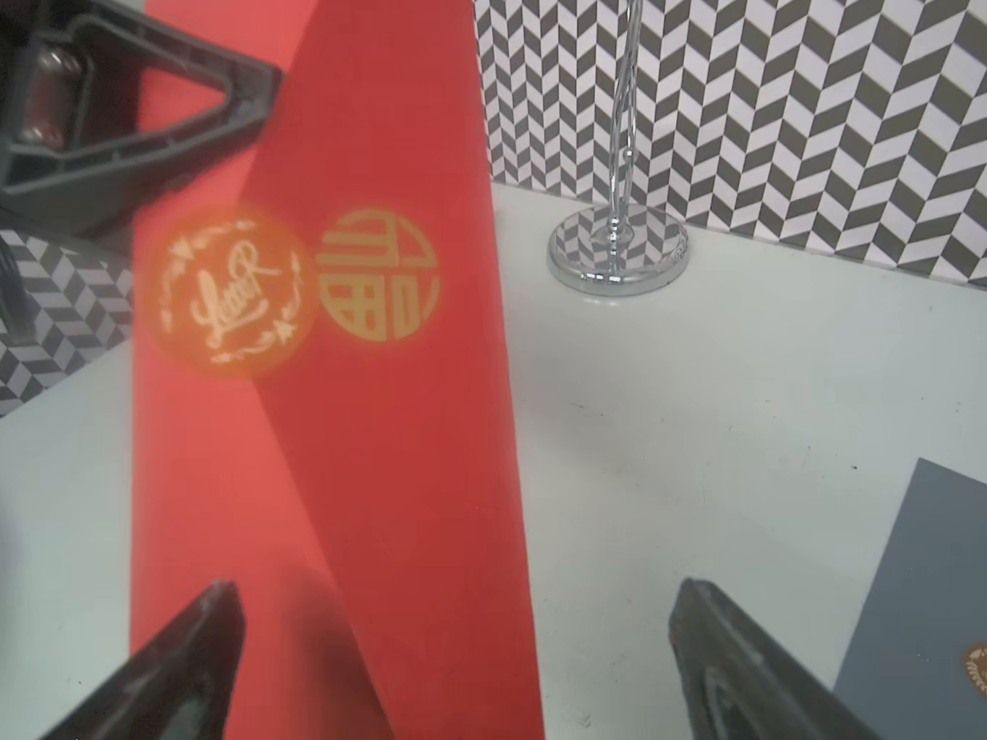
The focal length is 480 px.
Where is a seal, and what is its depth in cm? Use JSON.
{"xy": [229, 288], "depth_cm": 11.3}
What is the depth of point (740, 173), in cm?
48.3
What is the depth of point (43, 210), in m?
0.133
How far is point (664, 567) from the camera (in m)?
0.290
